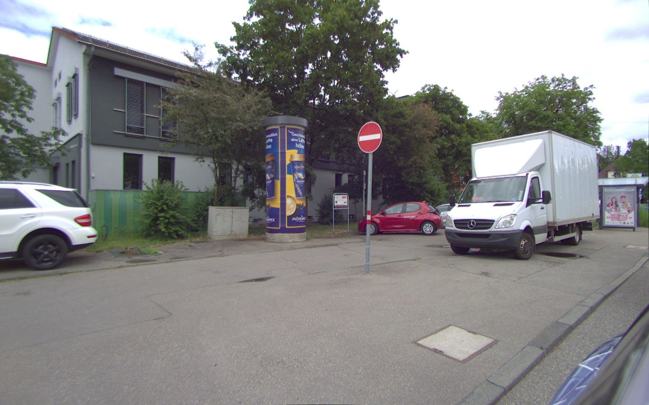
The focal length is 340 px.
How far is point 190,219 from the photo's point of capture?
1209cm

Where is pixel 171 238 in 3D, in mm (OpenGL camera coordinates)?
(-5181, -1327, -11698)

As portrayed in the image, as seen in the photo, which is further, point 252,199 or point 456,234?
point 252,199

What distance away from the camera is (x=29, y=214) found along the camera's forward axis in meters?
6.93

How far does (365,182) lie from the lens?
21.6 metres

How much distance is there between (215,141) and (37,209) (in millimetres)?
5073

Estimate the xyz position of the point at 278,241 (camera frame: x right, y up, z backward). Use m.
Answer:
(-1.40, -1.39, -11.28)

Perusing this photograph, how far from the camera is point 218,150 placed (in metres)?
12.8

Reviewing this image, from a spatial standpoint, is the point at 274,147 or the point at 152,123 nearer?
the point at 274,147

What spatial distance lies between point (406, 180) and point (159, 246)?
1519 centimetres

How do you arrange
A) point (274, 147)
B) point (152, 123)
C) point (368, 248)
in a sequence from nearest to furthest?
point (368, 248) < point (274, 147) < point (152, 123)

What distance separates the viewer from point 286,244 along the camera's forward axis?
10574mm

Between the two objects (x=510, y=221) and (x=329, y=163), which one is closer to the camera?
(x=510, y=221)

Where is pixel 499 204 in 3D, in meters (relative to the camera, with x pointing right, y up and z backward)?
(4.61, -0.14, -8.64)

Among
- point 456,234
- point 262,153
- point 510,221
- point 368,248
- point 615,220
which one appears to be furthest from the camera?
point 615,220

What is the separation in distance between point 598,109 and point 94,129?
51.7 m

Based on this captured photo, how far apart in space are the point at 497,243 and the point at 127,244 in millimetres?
10342

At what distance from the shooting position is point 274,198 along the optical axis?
11452mm

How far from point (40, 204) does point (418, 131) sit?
51.3 ft

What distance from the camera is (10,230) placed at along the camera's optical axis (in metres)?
6.69

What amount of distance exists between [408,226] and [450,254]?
6291 millimetres

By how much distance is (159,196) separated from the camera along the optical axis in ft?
38.0

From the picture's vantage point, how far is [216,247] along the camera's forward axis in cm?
1006
